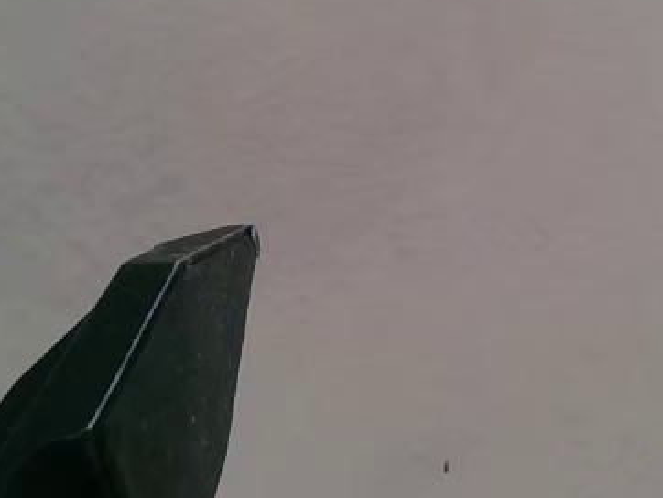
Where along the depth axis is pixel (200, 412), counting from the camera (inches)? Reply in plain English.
From the lens, pixel (200, 412) is about 3.3 in away.
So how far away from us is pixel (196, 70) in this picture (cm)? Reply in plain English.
In camera coordinates, pixel (196, 70) has a depth of 22.2 cm.
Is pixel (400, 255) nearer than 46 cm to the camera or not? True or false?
True
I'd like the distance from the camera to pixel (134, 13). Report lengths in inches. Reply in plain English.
In camera coordinates, pixel (134, 13) has a depth of 8.7 in.
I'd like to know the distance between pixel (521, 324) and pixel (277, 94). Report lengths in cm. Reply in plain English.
A string stretched from pixel (521, 324) to pixel (277, 94) would measure 10.4 cm.
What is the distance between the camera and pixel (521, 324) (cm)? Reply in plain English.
The estimated depth of pixel (521, 324) from the camera is 22.2 cm.
